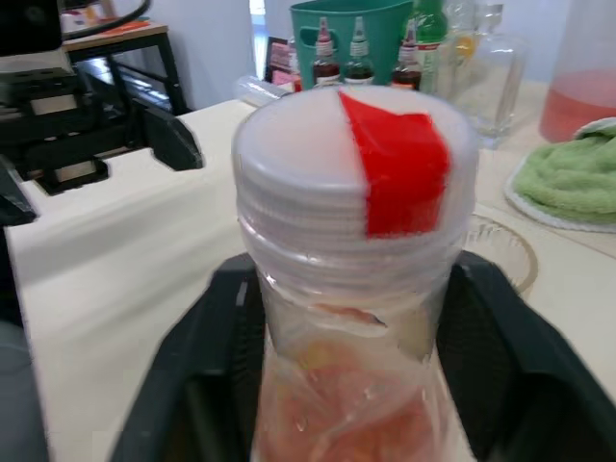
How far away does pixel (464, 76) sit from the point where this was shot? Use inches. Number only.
17.9

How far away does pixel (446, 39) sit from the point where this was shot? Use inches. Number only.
17.8

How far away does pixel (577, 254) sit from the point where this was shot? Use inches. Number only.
12.1

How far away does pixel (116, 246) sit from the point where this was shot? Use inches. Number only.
14.0

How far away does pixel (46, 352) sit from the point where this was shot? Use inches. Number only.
10.2

